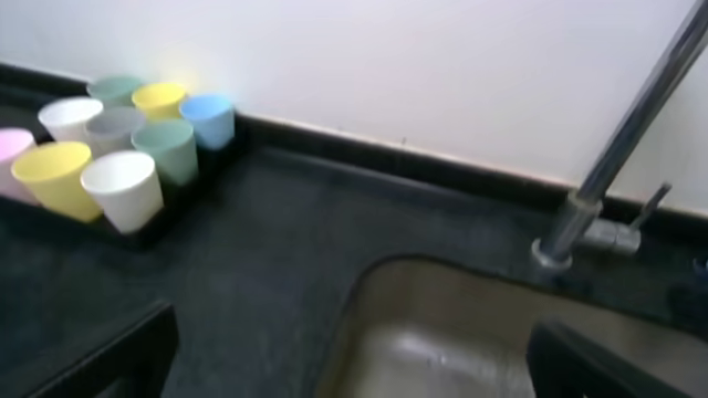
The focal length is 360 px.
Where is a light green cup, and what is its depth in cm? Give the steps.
Position in the image: (163, 138)
Edge pixels: (152, 122), (194, 176)
Size in pixels = √((194 − 152)² + (176 − 122)²) = 68 px
Physical size ≈ 8.8 cm
Distance from the camera = focal length × physical size / size in pixels = 360 × 8.8 / 68 = 46.6 cm
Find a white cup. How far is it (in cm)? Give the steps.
Position in the image: (118, 178)
Edge pixels: (104, 156), (152, 217)
Size in pixels = √((152 − 104)² + (217 − 156)²) = 78 px
Physical size ≈ 8.9 cm
Distance from the camera = focal length × physical size / size in pixels = 360 × 8.9 / 78 = 41.1 cm
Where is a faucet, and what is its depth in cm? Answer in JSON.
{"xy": [579, 228], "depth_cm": 40.1}
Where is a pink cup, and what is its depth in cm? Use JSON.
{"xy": [18, 142], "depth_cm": 45.5}
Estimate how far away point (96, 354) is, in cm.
7.1
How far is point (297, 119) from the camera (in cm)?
57.5
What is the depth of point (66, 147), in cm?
44.2
